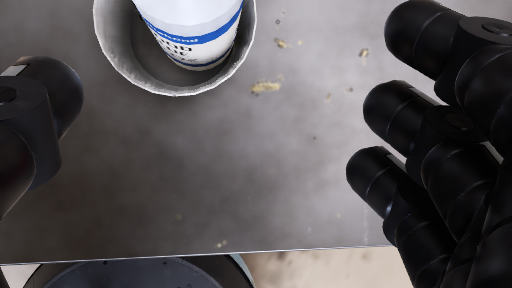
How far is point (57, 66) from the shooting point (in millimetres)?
143

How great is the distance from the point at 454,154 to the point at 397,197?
0.113 feet

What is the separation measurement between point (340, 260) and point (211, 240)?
0.983m

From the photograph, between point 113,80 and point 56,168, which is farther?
point 113,80

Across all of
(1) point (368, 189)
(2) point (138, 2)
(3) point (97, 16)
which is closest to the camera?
(1) point (368, 189)

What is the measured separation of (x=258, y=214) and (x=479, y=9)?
28.8 cm

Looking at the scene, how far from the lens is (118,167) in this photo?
39.1cm

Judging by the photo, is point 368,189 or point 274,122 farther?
point 274,122

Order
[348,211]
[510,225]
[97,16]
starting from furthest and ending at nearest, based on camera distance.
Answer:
1. [348,211]
2. [97,16]
3. [510,225]

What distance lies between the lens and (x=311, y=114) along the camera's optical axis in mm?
406

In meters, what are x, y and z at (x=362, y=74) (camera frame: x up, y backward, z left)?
(0.065, -0.409, -0.100)

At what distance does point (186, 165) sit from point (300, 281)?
3.269 feet

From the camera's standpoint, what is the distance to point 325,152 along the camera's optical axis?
408mm

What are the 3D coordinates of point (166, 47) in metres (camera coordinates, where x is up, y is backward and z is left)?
(0.067, -0.303, 0.062)

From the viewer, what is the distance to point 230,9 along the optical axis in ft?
0.730

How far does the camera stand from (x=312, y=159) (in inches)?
16.04

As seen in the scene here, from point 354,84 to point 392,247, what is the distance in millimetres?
1031

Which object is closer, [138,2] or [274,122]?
[138,2]

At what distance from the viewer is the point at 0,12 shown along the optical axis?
0.377m

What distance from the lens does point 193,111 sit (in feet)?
1.297

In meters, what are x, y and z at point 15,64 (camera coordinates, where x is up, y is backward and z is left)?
(0.026, -0.141, 0.078)

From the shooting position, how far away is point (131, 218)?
0.394 metres

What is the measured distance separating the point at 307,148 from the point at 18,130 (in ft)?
1.018
